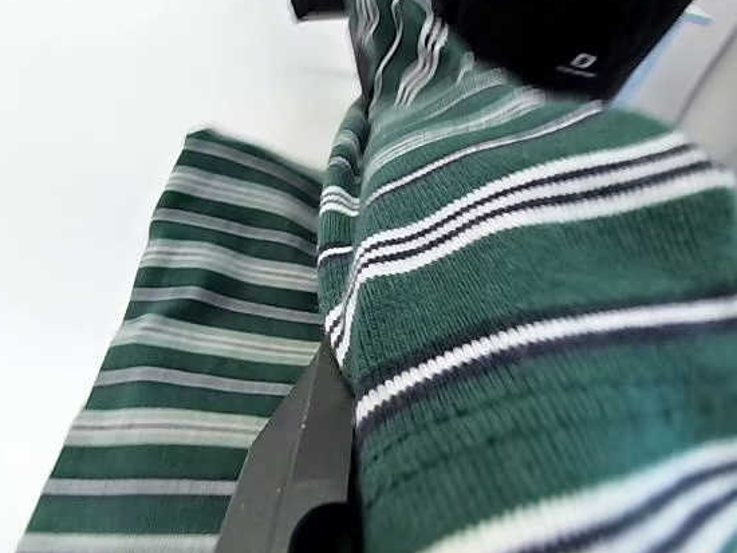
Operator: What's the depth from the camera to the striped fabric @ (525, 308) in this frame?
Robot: 0.059 meters or so.
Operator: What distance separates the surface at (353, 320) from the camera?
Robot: It's roughly 0.071 meters from the lens.
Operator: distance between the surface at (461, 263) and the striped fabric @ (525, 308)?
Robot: Around 0.012 meters, point to point.
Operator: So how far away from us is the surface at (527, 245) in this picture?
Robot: It's roughly 0.063 meters from the lens.
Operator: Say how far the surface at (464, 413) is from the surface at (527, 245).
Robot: Approximately 0.027 meters.
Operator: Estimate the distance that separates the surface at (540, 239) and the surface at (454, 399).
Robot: Straight line: 0.028 meters.
